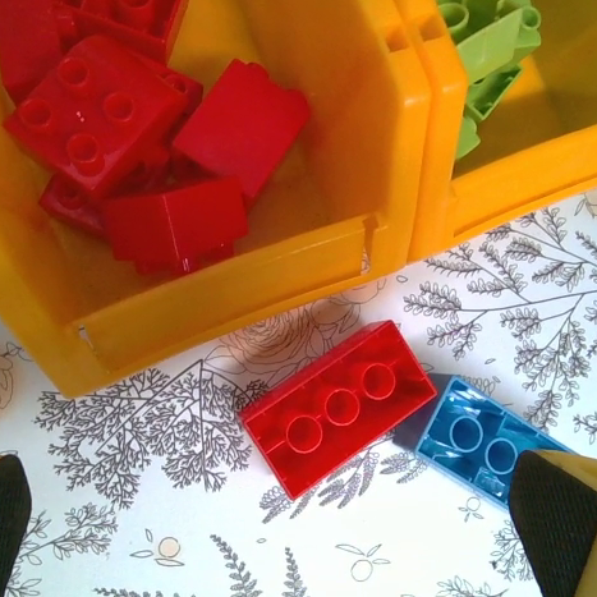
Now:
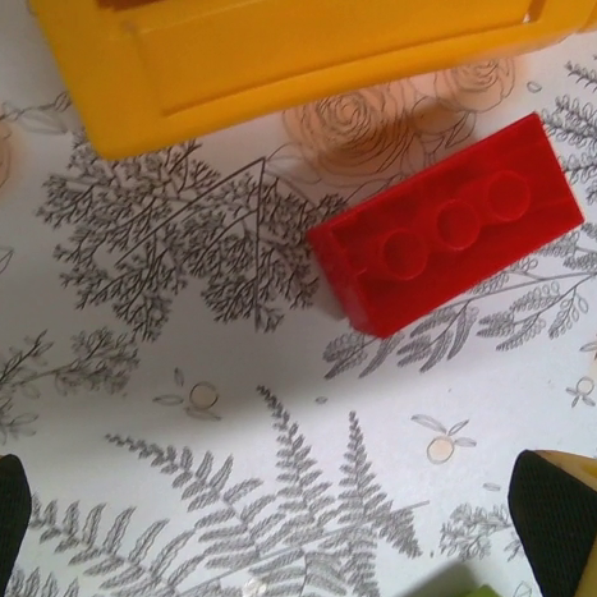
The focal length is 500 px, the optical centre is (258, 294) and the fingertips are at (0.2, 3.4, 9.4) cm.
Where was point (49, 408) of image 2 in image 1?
[49, 572]
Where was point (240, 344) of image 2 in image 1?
[194, 503]
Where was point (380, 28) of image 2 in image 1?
[261, 294]
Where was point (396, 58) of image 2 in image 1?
[274, 307]
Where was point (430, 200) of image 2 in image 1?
[321, 390]
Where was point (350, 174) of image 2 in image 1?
[268, 363]
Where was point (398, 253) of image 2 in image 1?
[300, 433]
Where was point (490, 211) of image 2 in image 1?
[366, 393]
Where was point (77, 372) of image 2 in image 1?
[70, 540]
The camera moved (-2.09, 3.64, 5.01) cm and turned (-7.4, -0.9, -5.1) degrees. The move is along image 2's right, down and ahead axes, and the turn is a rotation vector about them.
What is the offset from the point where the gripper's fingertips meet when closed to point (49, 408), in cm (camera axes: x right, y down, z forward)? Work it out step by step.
In image 1: (49, 572)
Lens distortion: small
With the camera's turn undone = (49, 572) rotated by (7.4, 0.9, 5.1) degrees = (50, 474)
Parallax in y = 474 - 408 = 66 px
Pixels from centre = 474 - 294 = 180 px
Depth = (focal length * move down - pixels from centre * move ahead) / parallax = (500 * 3.64 - 180 * 5.01) / 66 = (1820 - 901.8) / 66 = 918.2 / 66 = 13.9 cm
Right of the camera = (x - centre x) * depth / focal length = (49 - 258) * 13.9 / 500 = -5.8 cm
Down from the camera = (y - centre y) * depth / focal length = (408 - 294) * 13.9 / 500 = 3.2 cm
Offset = (right, down, depth) - fingertips = (-5.8, 3.2, 13.9) - (0.2, 3.4, 9.4) = (-6.0, -0.2, 4.5) cm
Between the fingers? no
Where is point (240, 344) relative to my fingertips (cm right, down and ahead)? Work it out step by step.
In image 1: (194, 503)
Lens distortion: small
With the camera's turn undone = (194, 503) rotated by (7.4, 0.9, 5.1) degrees = (190, 425)
Parallax in y = 425 - 344 = 81 px
Pixels from centre = 425 - 294 = 131 px
Depth = (focal length * move down - pixels from centre * move ahead) / parallax = (500 * 3.64 - 131 * 5.01) / 81 = (1820 - 656.31) / 81 = 1163.69 / 81 = 14.4 cm
Right of the camera = (x - centre x) * depth / focal length = (240 - 258) * 14.4 / 500 = -0.5 cm
Down from the camera = (y - centre y) * depth / focal length = (344 - 294) * 14.4 / 500 = 1.4 cm
Offset = (right, down, depth) - fingertips = (-0.5, 1.4, 14.4) - (0.2, 3.4, 9.4) = (-0.7, -2.0, 5.0) cm
Between the fingers? no
